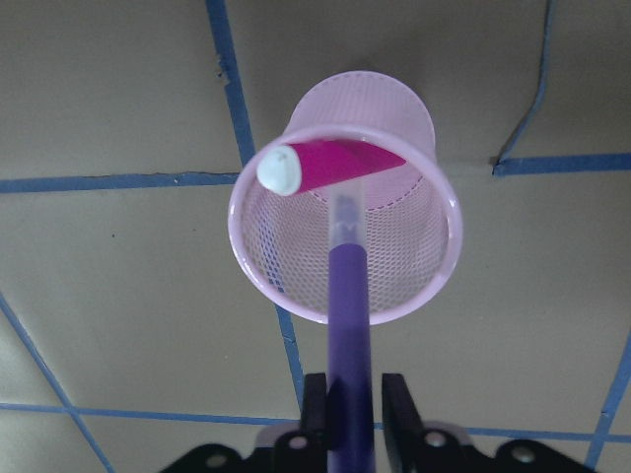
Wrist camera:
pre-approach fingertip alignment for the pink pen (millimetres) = left 20, then up 82
